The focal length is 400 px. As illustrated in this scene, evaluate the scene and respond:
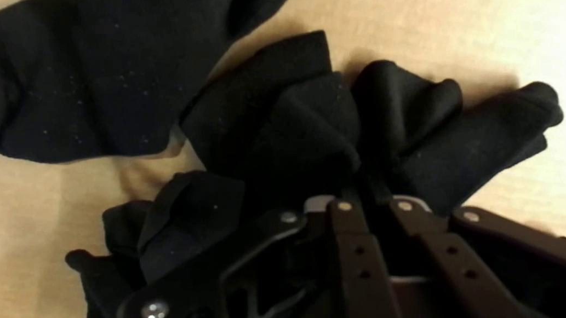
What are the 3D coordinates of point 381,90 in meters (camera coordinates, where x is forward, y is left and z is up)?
(0.176, -0.043, 0.030)

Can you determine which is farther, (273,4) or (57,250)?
(57,250)

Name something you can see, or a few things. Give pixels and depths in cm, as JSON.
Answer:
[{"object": "black socks", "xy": [142, 59], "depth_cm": 16.5}, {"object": "shallow cardboard tray", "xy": [21, 202], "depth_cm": 21.0}]

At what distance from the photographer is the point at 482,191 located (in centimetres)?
21.7

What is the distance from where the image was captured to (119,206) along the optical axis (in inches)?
8.09

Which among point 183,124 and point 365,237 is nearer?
point 365,237

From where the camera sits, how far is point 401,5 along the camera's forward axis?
177mm

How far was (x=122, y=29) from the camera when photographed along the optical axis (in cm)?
15.9

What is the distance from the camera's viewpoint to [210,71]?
0.583ft

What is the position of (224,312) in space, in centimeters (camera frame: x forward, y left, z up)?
(8.8, 1.3, -3.3)

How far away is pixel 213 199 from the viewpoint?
173 mm

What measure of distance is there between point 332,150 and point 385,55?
0.055m

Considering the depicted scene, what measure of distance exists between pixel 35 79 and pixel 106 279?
9.6cm

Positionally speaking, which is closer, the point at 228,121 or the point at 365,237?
the point at 365,237

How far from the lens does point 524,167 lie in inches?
8.33

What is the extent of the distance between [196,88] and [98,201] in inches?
3.41

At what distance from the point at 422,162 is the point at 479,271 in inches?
3.27

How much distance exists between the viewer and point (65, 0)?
16.0 centimetres
